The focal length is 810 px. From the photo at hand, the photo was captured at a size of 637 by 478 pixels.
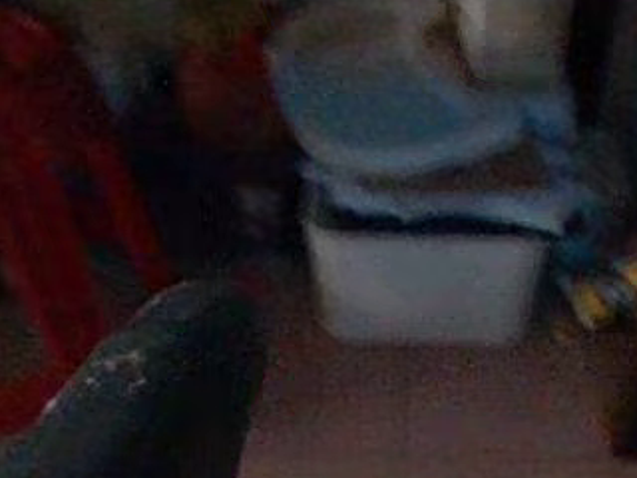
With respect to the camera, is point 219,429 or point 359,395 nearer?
point 219,429

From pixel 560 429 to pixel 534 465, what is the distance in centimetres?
6.5

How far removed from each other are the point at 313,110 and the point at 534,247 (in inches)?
12.90

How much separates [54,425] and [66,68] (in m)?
0.873

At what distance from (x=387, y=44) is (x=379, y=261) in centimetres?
36.1

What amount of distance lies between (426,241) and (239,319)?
0.874 meters

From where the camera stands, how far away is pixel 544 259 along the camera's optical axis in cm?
98.9

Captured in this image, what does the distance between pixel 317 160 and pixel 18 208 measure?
1.130 ft

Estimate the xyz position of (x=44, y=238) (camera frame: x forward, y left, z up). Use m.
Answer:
(0.837, 0.265, 0.000)

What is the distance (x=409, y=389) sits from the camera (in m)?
1.032

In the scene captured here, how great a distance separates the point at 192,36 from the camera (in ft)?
3.643

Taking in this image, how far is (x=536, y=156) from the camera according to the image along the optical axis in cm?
101.1

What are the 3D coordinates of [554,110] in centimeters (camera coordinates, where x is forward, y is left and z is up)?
(106.7, -31.7, 17.3)

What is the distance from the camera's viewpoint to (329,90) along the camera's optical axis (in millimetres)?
1082

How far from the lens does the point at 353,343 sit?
109.6 cm

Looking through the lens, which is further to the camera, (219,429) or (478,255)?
(478,255)

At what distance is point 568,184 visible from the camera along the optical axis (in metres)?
0.973

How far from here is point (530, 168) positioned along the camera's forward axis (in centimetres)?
99.2

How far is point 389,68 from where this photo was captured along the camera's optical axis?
3.682 feet

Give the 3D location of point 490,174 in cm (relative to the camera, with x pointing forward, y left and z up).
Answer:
(98.5, -21.2, 8.0)
